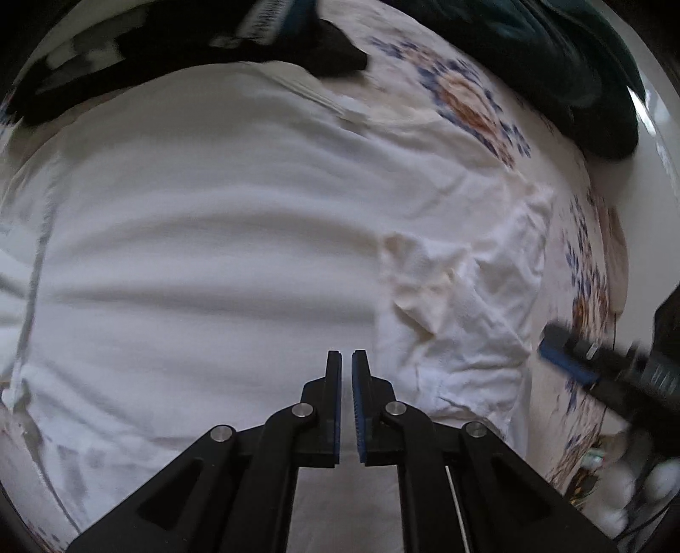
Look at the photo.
What is the distance between the camera and the spot at (255, 160) (cm)? A rough figure will do. Digits only.
14
So how far is the spot at (137, 213) from the spot at (253, 325) (cm)? A rough figure will do. Digits only.
9
The spot at (415, 223) to the spot at (336, 491), how far (cm)? A rough figure will do. Digits only.
19
